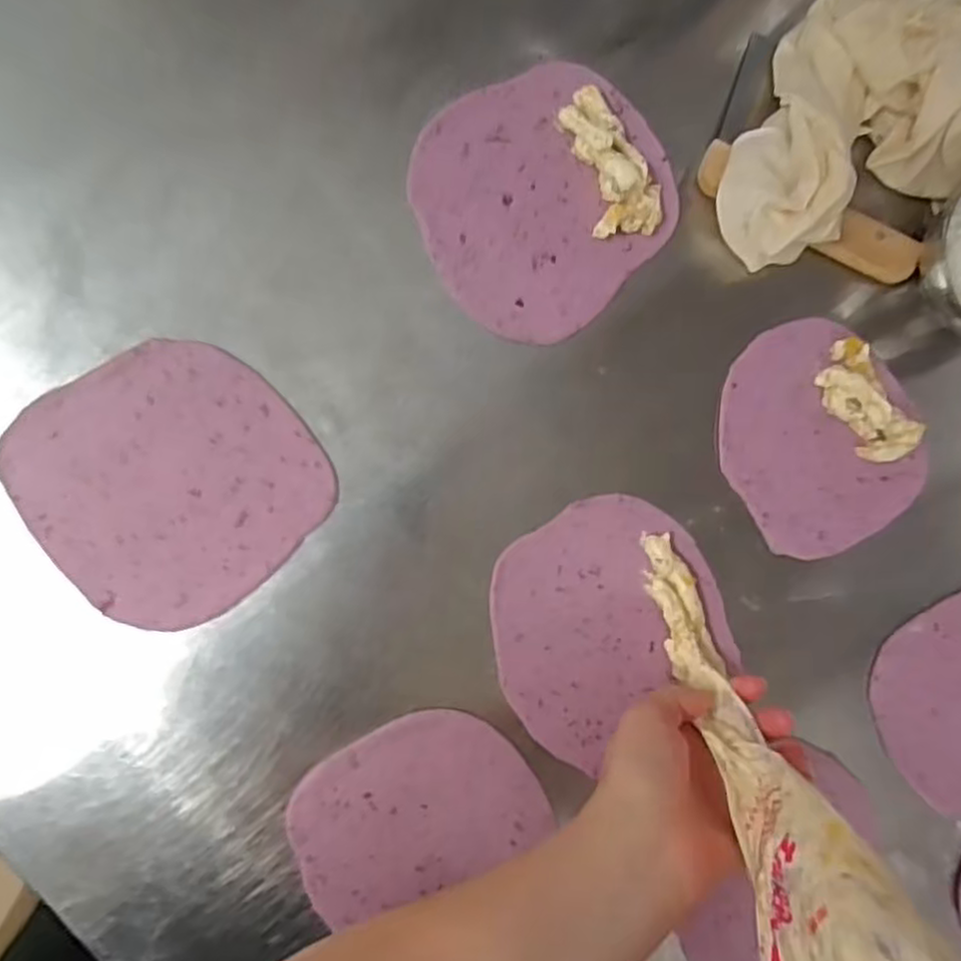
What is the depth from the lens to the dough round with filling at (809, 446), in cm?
45.2
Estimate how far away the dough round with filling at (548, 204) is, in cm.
42.1
